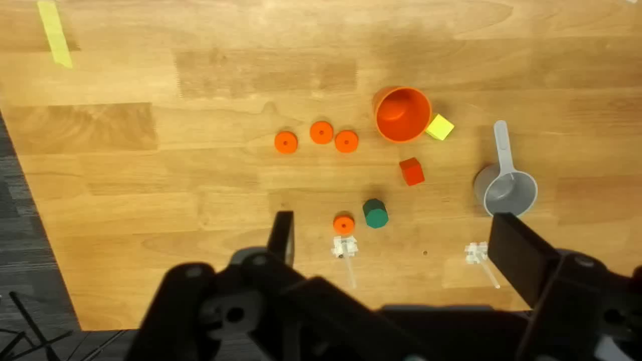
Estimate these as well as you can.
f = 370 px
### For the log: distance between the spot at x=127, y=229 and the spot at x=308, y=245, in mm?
about 319 mm

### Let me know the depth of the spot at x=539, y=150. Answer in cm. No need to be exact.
about 62 cm

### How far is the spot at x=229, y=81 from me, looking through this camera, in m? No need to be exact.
about 0.56 m

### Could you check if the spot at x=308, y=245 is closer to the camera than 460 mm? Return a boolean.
false

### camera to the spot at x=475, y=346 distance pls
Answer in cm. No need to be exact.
about 8 cm

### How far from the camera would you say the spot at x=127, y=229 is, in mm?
about 645 mm

